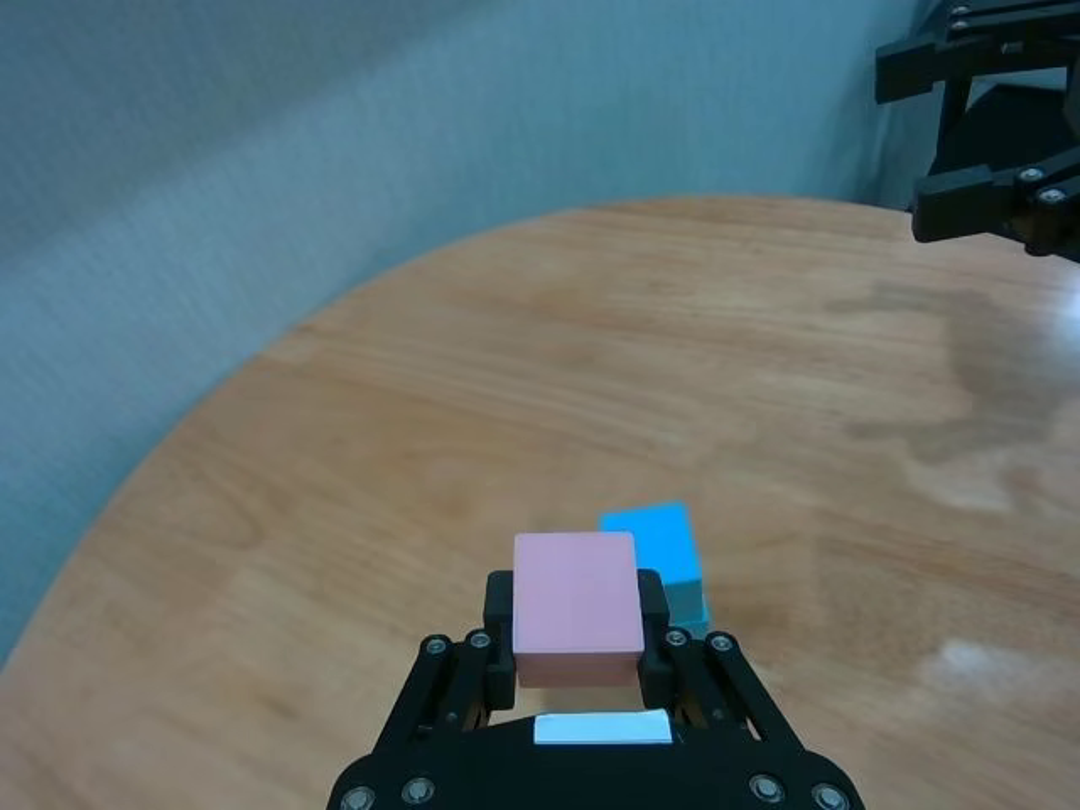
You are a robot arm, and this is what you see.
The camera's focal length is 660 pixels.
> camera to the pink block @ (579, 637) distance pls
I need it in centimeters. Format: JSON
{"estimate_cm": 14.6}
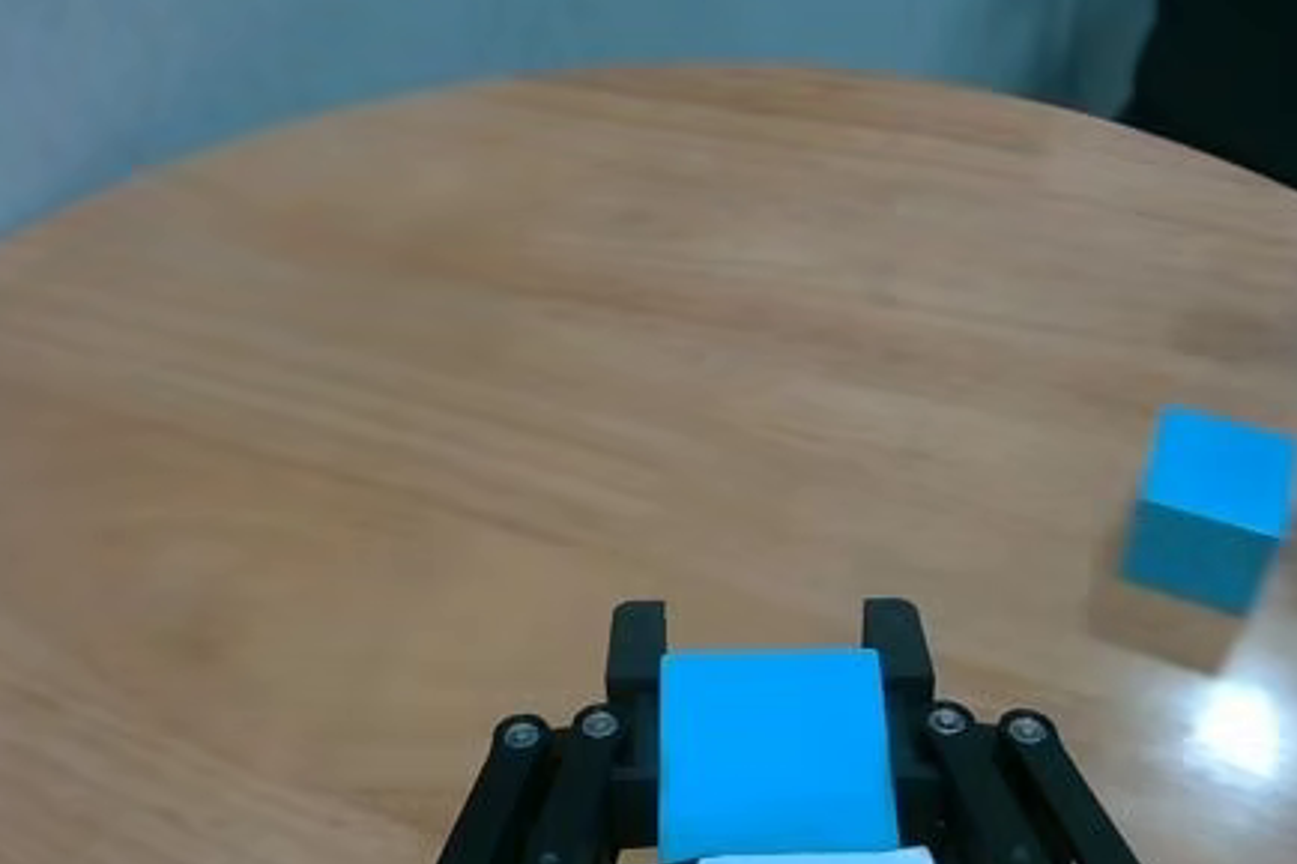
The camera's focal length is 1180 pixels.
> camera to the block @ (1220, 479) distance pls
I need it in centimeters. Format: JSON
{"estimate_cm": 25.3}
